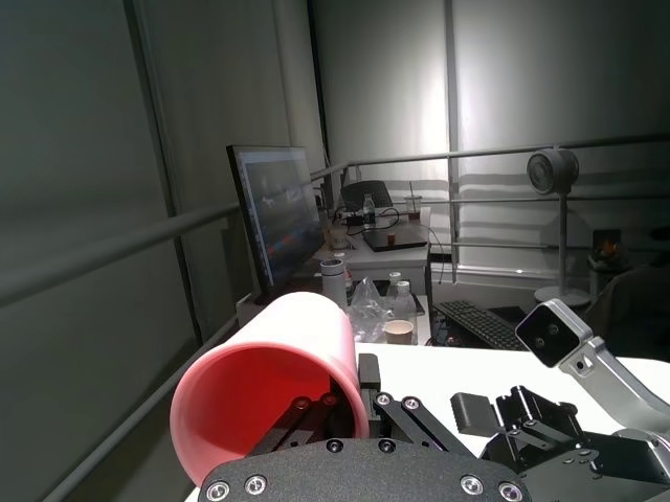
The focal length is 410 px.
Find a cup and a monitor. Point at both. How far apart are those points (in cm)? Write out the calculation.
Cup: at (399, 329), depth: about 95.4 cm
Monitor: at (273, 182), depth: about 111.1 cm
Offset in the image plane: about 48.4 cm
Depth offset = 111.1 - 95.4 = 15.7 cm
Distance = sqrt(offset in the image plane^2 + depth offset^2) = sqrt(48.4^2 + 15.7^2) = 50.9 cm
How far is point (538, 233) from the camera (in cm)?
283.1
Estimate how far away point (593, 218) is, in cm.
267.7
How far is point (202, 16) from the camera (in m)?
1.495
